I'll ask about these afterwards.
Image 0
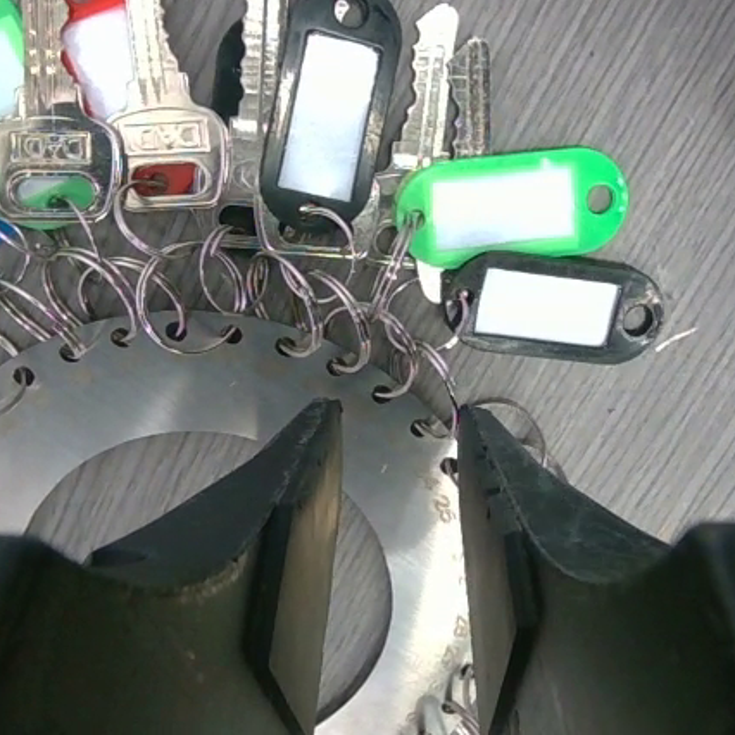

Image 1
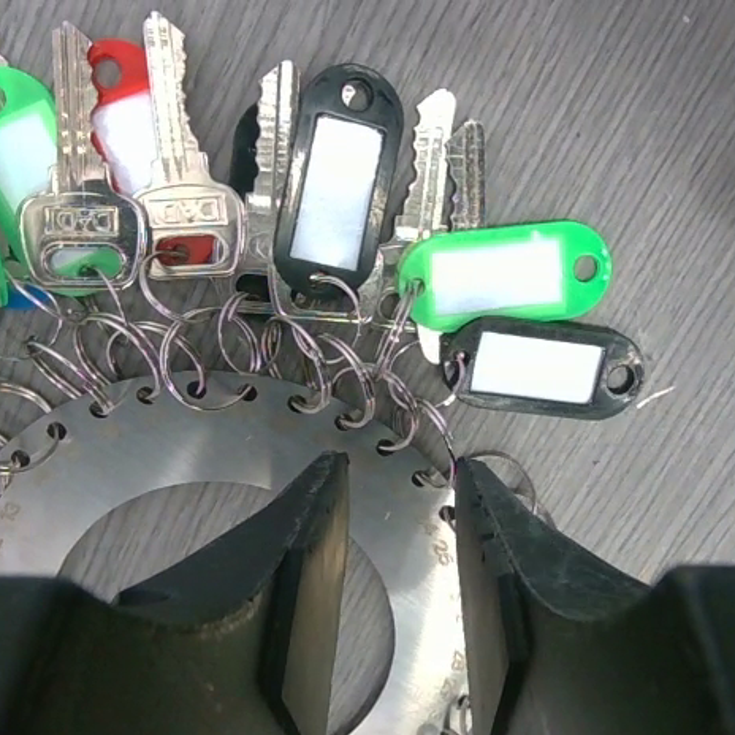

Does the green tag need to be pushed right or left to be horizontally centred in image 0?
Left
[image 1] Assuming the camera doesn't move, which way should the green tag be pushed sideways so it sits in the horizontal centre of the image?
Left
